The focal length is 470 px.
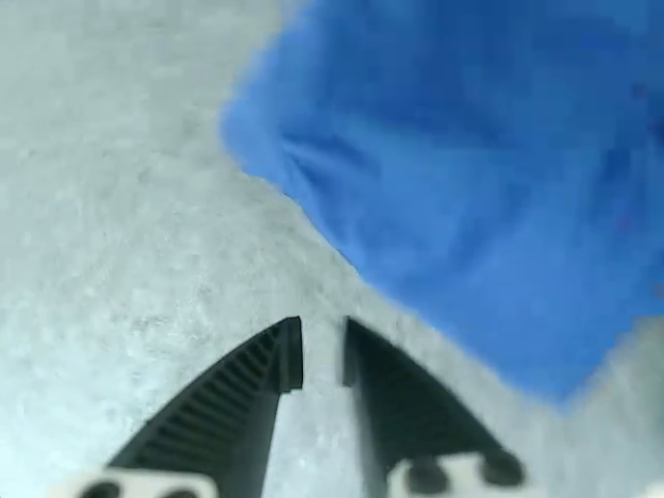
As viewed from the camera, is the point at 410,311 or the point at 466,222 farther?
the point at 410,311

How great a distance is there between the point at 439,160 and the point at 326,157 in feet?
0.18

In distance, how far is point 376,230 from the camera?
9.19 inches

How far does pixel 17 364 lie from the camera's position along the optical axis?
0.37 m

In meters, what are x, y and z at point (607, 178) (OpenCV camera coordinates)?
(0.116, -0.030, 0.196)

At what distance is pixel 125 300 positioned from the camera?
316mm

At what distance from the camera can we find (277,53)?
0.793 feet

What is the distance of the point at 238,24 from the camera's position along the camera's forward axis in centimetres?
25.2

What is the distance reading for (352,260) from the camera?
242 mm

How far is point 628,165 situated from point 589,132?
0.02m

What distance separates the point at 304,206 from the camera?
9.81 inches

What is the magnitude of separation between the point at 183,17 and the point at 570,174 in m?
0.22

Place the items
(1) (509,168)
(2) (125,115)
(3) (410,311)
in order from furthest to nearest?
(2) (125,115), (3) (410,311), (1) (509,168)

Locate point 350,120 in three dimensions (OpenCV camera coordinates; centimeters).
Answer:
(1.0, -6.4, 23.0)

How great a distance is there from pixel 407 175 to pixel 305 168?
0.05m

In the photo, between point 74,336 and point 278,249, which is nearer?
point 278,249

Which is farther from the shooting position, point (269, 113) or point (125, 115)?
point (125, 115)

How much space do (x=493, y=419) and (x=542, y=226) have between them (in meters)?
0.10

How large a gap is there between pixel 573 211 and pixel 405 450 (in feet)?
0.52

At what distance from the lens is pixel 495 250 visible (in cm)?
21.6

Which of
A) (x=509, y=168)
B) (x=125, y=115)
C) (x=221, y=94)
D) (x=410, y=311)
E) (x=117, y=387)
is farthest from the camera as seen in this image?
(x=117, y=387)

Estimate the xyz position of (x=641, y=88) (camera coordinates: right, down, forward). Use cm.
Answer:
(12.4, -6.4, 18.7)

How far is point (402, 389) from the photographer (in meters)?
0.10
